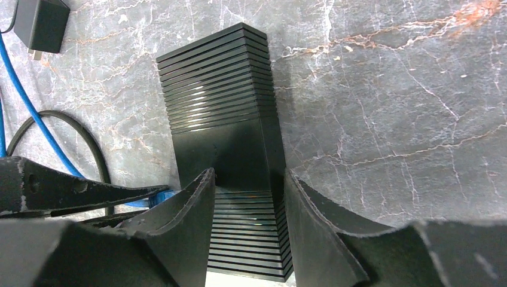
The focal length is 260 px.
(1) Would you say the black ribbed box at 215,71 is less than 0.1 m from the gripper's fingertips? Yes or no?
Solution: yes
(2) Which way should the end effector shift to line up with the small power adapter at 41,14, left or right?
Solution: left
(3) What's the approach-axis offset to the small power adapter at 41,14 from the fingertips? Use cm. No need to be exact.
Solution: about 16 cm
